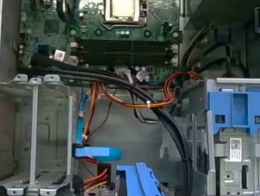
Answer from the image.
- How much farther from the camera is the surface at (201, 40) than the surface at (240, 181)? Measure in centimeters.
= 16.3
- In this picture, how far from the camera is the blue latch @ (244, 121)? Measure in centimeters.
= 36.7
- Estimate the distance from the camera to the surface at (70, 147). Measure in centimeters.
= 37.1
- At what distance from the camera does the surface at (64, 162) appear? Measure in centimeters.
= 50.8
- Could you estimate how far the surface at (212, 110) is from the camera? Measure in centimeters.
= 35.9
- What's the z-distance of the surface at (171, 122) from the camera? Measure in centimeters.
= 41.7
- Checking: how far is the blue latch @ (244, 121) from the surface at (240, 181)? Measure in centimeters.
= 6.5
